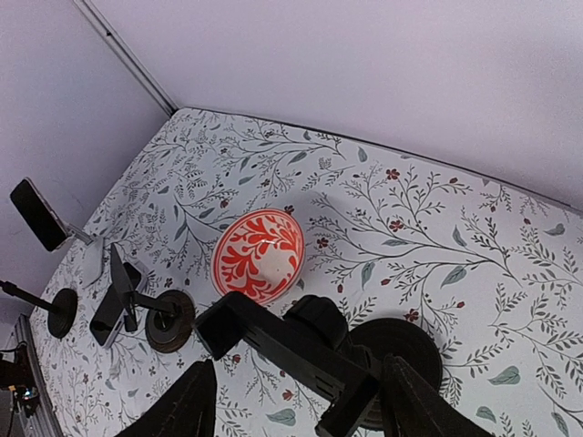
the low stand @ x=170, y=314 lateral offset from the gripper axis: Left 16.3 centimeters
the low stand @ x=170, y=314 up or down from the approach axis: Down
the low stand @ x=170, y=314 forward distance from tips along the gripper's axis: 22.6 centimeters
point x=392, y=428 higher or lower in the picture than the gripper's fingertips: Lower
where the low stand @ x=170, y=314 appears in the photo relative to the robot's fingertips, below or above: Above
